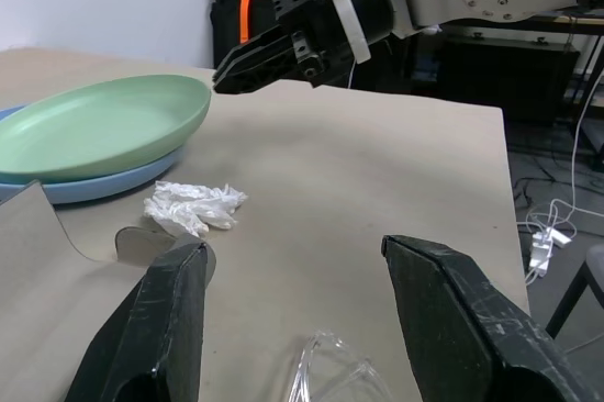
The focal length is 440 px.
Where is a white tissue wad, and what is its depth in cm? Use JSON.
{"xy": [182, 209], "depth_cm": 28.0}
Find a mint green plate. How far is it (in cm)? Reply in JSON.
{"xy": [107, 127], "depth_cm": 39.2}
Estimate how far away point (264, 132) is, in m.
0.420
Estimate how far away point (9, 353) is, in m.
0.196
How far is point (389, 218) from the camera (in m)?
0.298
